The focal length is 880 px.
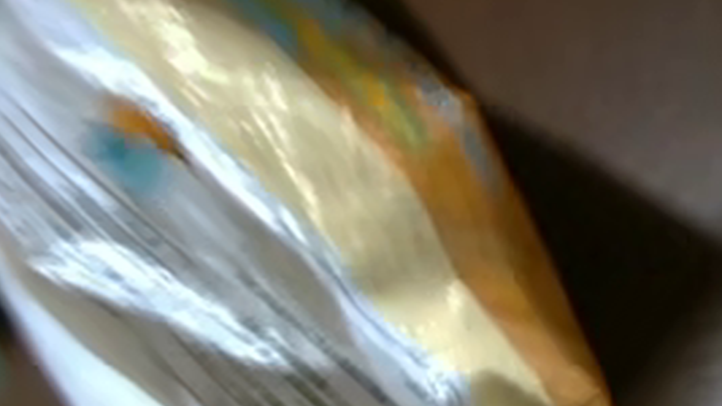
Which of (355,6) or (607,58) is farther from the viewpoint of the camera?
(355,6)

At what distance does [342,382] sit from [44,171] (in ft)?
0.204

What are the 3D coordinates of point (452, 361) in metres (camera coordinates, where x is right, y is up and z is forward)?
(0.014, -0.023, 0.127)

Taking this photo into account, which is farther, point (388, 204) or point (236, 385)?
point (236, 385)

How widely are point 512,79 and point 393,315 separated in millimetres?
50

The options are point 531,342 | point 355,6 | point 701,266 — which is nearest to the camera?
point 531,342

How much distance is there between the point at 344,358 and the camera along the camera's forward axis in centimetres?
14.0

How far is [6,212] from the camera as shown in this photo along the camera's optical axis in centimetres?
16.7

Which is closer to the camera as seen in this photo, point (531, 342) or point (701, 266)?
point (531, 342)

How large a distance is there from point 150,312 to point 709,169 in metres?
0.098

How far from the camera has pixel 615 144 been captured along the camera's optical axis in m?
0.147

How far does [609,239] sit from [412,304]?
46 millimetres

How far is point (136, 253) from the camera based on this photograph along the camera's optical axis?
0.506 ft

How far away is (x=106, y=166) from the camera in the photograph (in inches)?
5.96

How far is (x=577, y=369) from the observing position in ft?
0.407

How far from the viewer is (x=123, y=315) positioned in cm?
16.1

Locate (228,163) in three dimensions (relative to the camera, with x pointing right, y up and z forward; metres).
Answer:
(-0.019, 0.006, 0.136)

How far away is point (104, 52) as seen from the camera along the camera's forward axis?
14.1 centimetres

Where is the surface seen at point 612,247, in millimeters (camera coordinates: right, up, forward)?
(46, -8, 154)

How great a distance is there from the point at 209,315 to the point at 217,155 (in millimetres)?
30

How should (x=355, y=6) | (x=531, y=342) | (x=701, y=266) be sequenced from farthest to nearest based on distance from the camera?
(x=355, y=6) → (x=701, y=266) → (x=531, y=342)

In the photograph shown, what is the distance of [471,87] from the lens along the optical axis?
159mm

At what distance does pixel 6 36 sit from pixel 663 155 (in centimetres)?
10.8
